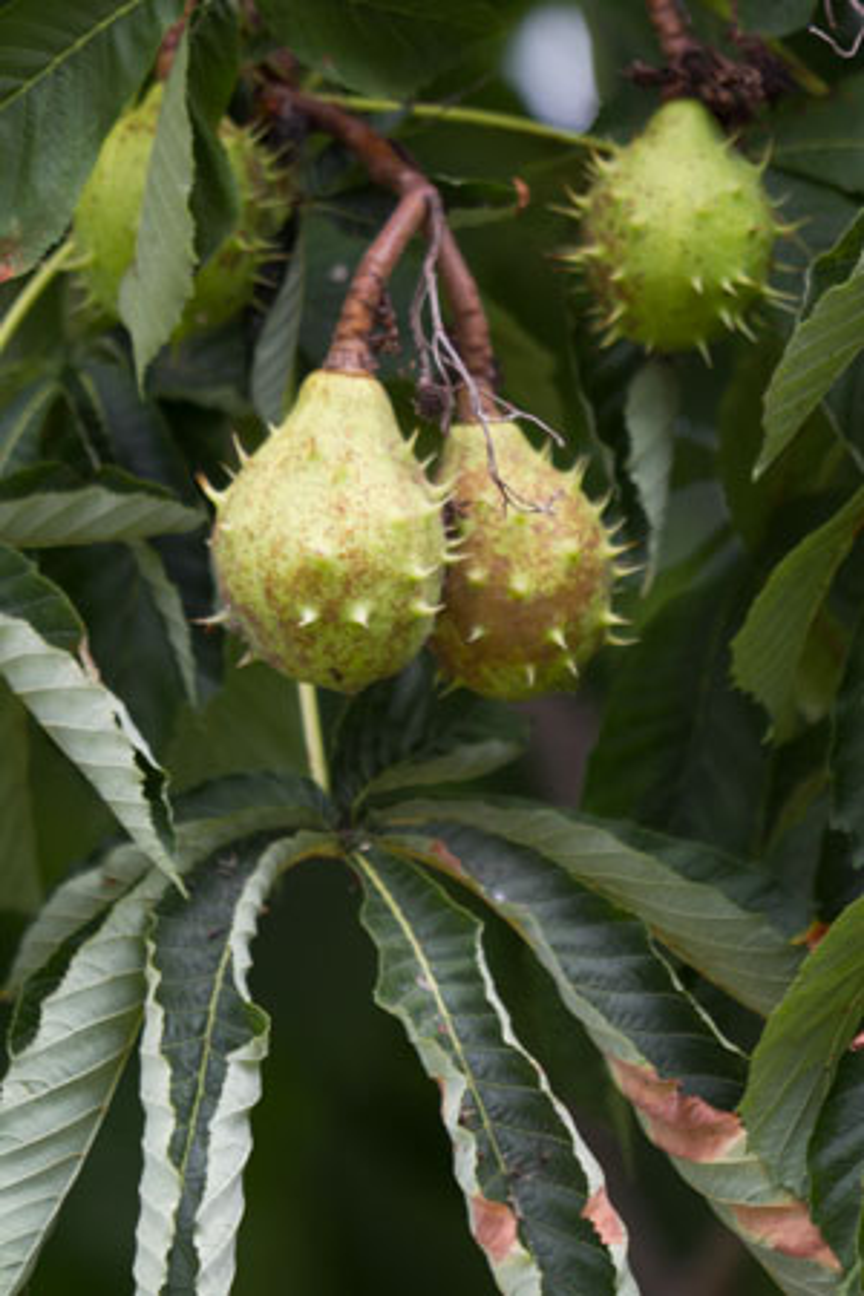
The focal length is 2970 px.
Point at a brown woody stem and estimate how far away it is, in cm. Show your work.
Position in the image: (393, 240)
Opposite edges: (283, 84), (485, 393)
Size in pixels = √((485 − 283)² + (393 − 84)²) = 369 px
Actual size ≈ 7.3 cm
Depth = focal length × actual size / size in pixels = 2970 × 7.3 / 369 = 58.8 cm
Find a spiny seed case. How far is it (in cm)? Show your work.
Position in the image: (522, 571)
Opposite edges: (511, 424), (531, 695)
Size in pixels = √((531 − 511)² + (695 − 424)²) = 272 px
Actual size ≈ 5.1 cm
Depth = focal length × actual size / size in pixels = 2970 × 5.1 / 272 = 55.7 cm
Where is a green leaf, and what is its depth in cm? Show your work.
Position in the image: (640, 894)
Opposite edges: (404, 804), (790, 974)
Size in pixels = √((790 − 404)² + (974 − 804)²) = 422 px
Actual size ≈ 7.9 cm
Depth = focal length × actual size / size in pixels = 2970 × 7.9 / 422 = 55.6 cm
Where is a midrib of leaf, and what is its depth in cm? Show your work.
Position in the image: (439, 1000)
Opposite edges: (358, 851), (505, 1173)
Size in pixels = √((505 − 358)² + (1173 − 851)²) = 354 px
Actual size ≈ 6.7 cm
Depth = focal length × actual size / size in pixels = 2970 × 6.7 / 354 = 56.2 cm
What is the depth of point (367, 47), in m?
0.611
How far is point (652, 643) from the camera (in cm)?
67.2
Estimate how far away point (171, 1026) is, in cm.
52.5
